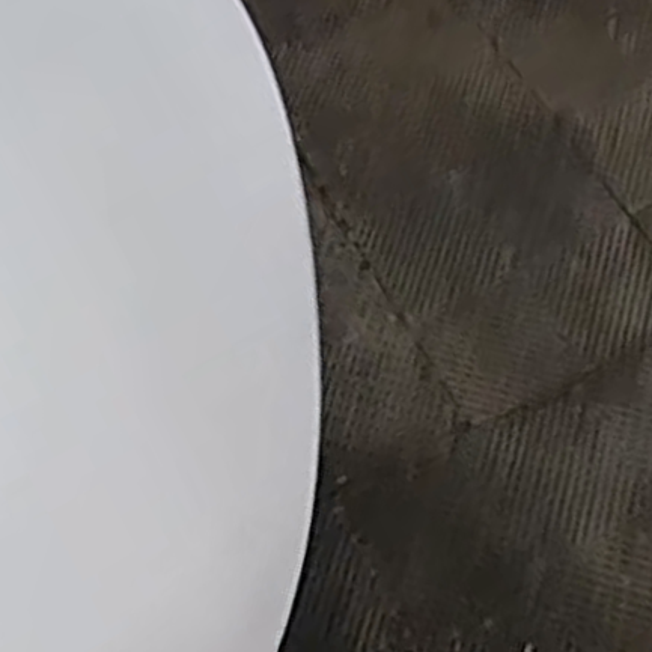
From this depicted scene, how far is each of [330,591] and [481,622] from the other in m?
0.204

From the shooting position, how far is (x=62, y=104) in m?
0.940

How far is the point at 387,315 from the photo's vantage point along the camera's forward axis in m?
1.767

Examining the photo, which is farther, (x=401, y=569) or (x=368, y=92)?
(x=368, y=92)

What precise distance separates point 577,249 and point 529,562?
503mm

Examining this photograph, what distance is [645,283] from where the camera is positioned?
5.687 feet

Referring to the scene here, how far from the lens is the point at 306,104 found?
72.57 inches

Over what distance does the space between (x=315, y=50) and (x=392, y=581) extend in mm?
887

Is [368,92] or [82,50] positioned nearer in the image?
[82,50]

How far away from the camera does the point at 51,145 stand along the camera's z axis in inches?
36.27

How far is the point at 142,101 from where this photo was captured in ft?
3.055

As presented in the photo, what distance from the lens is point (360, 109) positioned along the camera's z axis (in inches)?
73.51

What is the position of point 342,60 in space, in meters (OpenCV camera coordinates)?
(0.028, -0.456, 1.883)

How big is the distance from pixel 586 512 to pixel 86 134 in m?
0.959

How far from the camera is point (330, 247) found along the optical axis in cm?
180.7

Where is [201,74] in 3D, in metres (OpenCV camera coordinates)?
(-0.107, -0.216, 0.938)

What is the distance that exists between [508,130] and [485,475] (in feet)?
2.003

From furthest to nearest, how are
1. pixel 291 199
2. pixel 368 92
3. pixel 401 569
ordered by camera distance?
pixel 368 92, pixel 401 569, pixel 291 199

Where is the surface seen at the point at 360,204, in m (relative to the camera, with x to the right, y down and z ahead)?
(0.056, -0.202, 1.823)

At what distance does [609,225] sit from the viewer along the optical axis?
1.793m

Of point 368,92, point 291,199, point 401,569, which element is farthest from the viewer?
point 368,92

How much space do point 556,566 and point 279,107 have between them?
2.899ft
